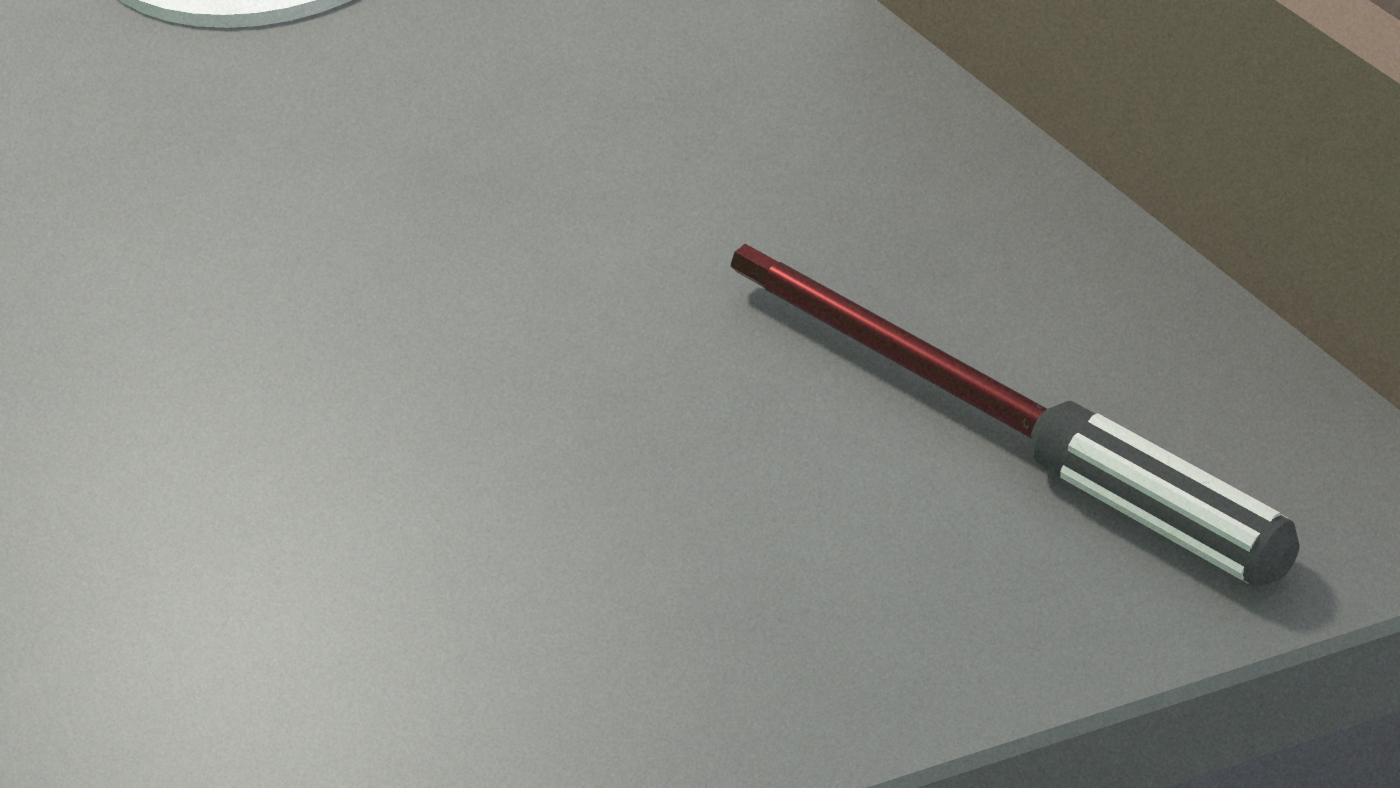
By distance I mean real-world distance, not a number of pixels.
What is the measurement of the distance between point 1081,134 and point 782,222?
0.070 meters

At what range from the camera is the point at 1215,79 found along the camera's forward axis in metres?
0.511

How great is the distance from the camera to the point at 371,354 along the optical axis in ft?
1.768

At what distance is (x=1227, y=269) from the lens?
538mm

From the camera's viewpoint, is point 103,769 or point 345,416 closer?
point 103,769

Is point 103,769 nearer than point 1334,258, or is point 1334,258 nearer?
point 103,769

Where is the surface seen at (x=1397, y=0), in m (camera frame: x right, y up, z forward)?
(0.154, 0.087, 0.555)

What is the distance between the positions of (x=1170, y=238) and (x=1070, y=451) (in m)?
0.080

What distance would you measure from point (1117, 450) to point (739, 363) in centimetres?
8.7

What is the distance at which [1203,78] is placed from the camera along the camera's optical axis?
0.515m

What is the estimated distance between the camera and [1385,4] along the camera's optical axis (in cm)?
55.7

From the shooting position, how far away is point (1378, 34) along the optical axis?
47.4cm

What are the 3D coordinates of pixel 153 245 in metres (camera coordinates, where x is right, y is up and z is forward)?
(-0.124, 0.034, 0.569)

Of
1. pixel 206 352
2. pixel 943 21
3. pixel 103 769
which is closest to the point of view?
pixel 103 769

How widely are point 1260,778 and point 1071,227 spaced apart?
721 millimetres

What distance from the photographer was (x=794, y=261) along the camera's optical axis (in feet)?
1.808

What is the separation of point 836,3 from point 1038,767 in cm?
22.8

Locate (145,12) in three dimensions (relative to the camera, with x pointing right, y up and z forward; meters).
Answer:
(-0.140, 0.096, 0.632)

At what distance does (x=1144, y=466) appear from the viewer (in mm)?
482

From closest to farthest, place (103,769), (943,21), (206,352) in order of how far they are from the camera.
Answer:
(103,769), (206,352), (943,21)

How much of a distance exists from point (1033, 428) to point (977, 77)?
0.409 ft

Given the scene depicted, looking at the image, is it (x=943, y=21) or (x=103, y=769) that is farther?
(x=943, y=21)

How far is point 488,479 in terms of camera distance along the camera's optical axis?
51.1 cm
